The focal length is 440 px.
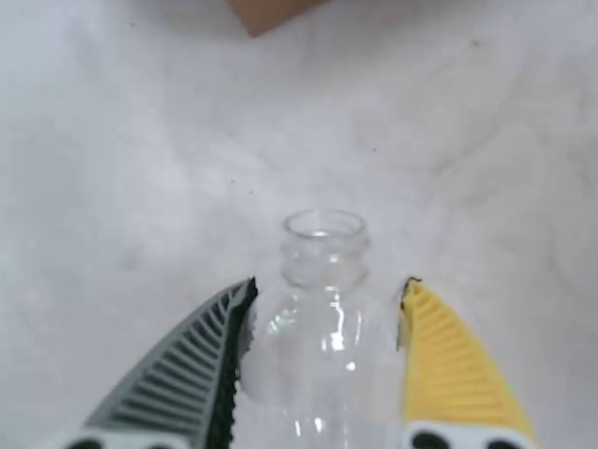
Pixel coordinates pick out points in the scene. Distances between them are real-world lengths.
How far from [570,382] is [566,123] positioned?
86 mm

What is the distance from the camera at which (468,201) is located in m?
0.149

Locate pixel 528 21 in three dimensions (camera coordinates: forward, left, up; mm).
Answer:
(146, -77, 68)

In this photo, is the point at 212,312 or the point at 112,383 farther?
the point at 112,383

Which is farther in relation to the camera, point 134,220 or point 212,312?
point 134,220

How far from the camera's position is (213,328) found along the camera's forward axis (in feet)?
0.361

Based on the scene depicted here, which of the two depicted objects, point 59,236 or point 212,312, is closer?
point 212,312

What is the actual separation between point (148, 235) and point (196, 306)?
3.2 cm

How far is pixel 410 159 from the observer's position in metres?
0.152

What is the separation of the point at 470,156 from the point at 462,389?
0.281 ft

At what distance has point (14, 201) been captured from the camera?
0.175 meters

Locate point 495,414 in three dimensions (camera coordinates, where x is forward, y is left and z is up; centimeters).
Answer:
(8.3, -3.8, -3.6)

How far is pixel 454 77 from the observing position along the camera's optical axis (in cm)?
14.9

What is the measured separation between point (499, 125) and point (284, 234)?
82 mm

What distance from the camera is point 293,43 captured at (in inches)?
6.23

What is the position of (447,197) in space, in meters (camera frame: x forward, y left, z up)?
(0.150, -0.051, 0.009)

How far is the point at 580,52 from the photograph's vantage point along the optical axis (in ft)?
0.470

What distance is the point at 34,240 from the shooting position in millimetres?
174

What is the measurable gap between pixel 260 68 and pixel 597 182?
0.397ft

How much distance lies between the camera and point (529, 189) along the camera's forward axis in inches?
5.73

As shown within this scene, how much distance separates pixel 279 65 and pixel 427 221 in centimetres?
7.7
